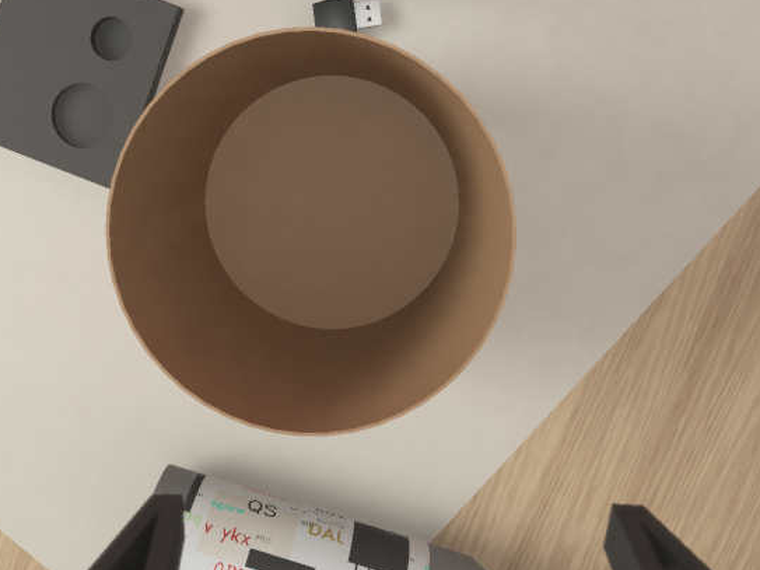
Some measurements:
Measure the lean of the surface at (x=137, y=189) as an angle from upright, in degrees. 1
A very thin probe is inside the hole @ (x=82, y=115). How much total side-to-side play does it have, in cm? 3.1
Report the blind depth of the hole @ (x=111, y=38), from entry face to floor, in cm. 0.7
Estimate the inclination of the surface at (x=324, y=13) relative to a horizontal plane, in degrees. 3
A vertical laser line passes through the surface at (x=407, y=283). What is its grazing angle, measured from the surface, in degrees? 90
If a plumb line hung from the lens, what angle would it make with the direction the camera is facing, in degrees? 10
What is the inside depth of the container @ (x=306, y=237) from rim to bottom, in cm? 13.1
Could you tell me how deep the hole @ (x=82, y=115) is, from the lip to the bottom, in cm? 0.4
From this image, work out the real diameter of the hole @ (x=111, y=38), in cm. 2.0
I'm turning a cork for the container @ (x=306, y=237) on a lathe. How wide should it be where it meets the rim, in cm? 13.4
